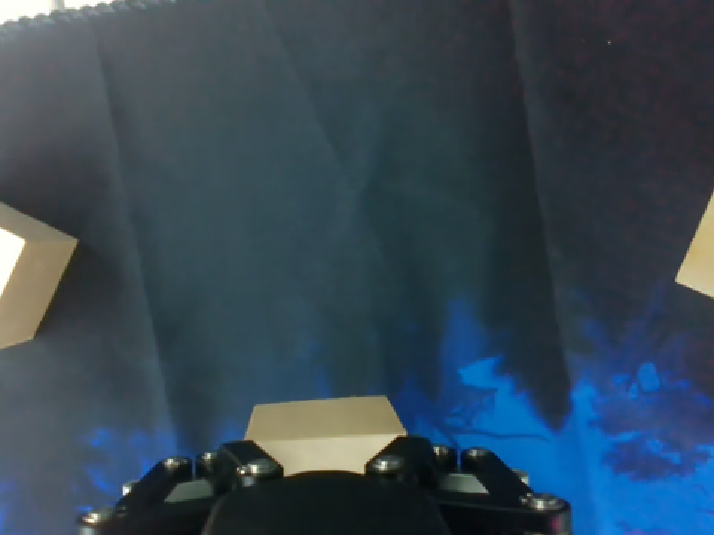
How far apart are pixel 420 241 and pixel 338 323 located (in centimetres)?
6.2

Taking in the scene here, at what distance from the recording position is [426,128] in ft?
1.17

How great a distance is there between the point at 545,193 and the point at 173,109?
202mm

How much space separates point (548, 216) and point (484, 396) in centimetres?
10.2

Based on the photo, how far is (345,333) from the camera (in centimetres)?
36.2

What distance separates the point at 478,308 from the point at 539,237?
50 millimetres

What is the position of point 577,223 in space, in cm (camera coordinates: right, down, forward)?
(11.6, -2.3, 35.9)

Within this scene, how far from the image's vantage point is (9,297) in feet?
1.02

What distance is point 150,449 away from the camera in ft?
1.20

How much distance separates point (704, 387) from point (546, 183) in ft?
0.45

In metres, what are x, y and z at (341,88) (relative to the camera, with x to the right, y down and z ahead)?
(-0.008, -0.095, 0.355)

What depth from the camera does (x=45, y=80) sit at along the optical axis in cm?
35.3

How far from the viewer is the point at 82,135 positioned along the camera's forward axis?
13.99 inches

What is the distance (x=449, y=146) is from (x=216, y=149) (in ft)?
0.41

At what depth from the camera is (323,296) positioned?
0.36 meters

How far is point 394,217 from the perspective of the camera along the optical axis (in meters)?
0.36

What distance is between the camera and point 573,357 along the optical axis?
0.36 meters

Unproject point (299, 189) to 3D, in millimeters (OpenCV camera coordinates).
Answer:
(-31, -42, 358)
